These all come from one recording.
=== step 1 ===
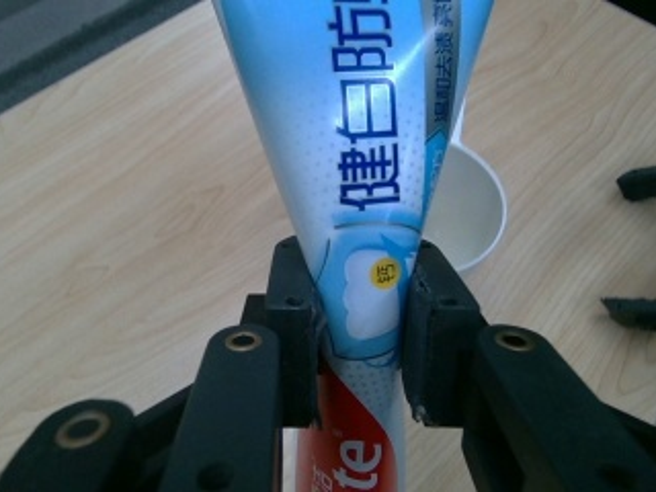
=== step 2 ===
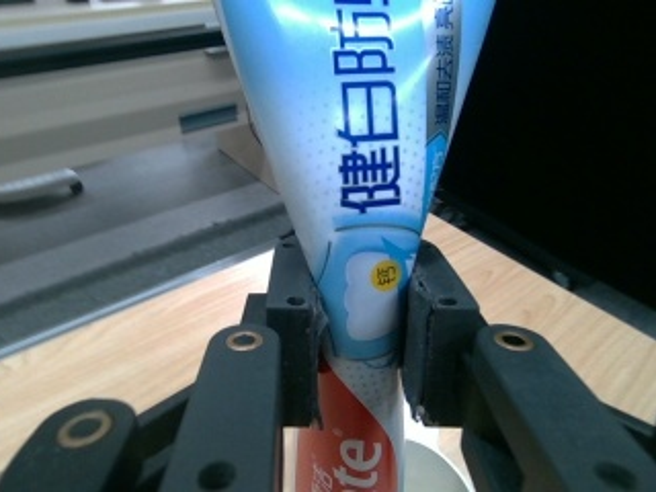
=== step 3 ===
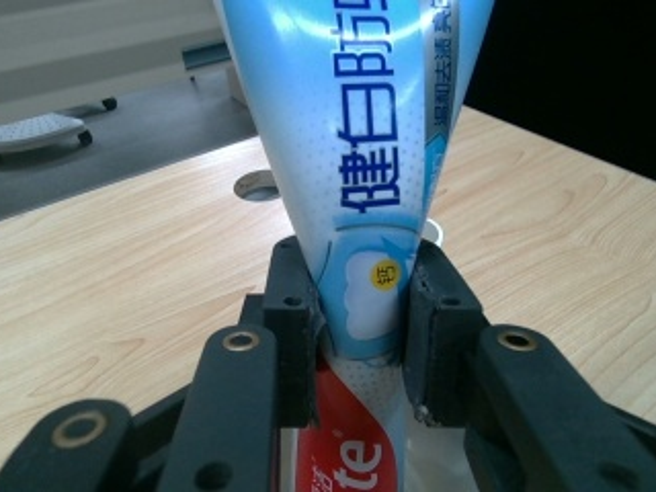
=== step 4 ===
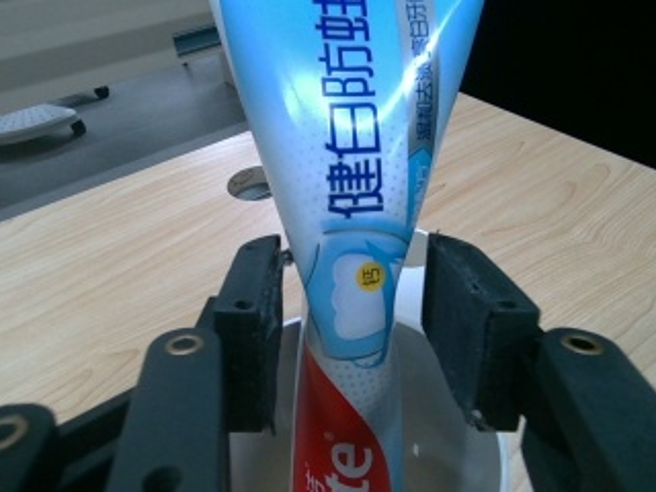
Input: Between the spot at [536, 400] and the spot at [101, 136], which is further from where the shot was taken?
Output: the spot at [101, 136]
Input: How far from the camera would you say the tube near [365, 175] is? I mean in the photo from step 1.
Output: 3.2 inches
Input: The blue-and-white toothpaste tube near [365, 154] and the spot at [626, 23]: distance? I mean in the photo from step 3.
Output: 27.1 inches
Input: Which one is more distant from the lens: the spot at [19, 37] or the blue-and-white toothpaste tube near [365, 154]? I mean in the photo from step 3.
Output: the spot at [19, 37]
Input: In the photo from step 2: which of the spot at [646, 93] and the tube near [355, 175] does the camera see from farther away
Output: the spot at [646, 93]
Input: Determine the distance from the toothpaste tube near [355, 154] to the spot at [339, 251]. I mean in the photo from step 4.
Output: 0.7 inches
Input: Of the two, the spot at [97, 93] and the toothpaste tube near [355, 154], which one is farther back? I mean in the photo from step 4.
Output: the spot at [97, 93]
